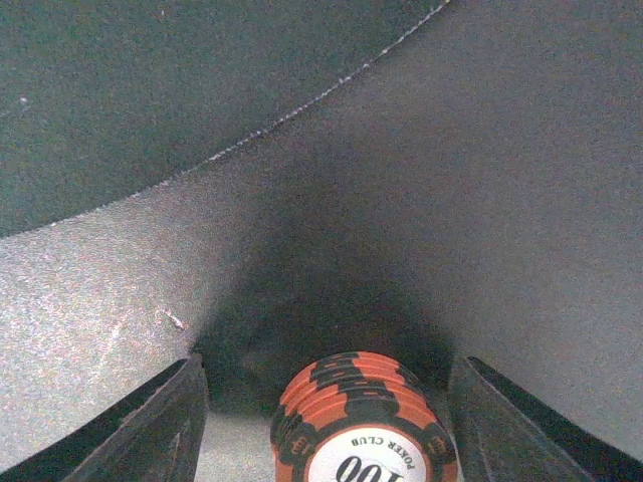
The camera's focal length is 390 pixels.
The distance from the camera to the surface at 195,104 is 8 cm.
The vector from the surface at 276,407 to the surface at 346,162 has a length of 6 cm.
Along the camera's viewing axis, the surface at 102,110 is 8 cm out.
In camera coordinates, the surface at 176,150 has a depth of 8 cm.
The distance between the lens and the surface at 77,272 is 9 cm.
